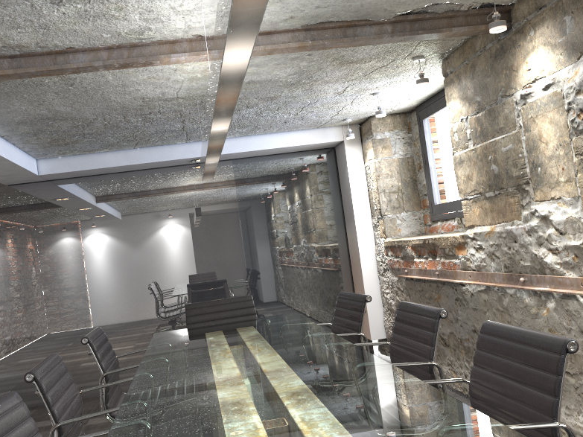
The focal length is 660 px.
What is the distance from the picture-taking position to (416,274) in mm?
4913

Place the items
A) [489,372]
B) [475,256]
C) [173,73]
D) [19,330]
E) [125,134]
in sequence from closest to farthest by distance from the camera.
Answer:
1. [489,372]
2. [173,73]
3. [475,256]
4. [125,134]
5. [19,330]

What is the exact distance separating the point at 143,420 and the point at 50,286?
441cm

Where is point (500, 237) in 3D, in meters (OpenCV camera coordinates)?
(1.12, 0.10, 3.58)

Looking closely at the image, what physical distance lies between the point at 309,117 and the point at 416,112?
0.93m

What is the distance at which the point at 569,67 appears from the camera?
9.26 ft

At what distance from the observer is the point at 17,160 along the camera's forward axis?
4.91 meters

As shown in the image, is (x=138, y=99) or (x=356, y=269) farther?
(x=356, y=269)

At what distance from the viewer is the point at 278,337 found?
10.6 feet

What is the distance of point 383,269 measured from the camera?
5.82m

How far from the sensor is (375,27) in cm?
318

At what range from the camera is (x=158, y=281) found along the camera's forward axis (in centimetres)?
608

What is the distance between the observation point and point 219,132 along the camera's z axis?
2.60 meters

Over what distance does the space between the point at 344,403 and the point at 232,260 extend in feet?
14.6

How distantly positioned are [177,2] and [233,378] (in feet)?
4.76

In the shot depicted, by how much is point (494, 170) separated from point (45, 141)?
323cm

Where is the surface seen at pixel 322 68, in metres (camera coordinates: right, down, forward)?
(0.18, -0.88, 3.89)

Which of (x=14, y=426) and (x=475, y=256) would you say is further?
(x=475, y=256)

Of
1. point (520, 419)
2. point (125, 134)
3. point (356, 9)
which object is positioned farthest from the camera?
point (125, 134)

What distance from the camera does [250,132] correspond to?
5.73 m

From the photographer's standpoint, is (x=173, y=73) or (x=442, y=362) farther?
(x=442, y=362)

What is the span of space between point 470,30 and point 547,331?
59.1 inches

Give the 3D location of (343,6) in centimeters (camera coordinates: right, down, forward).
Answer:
(23, -92, 289)
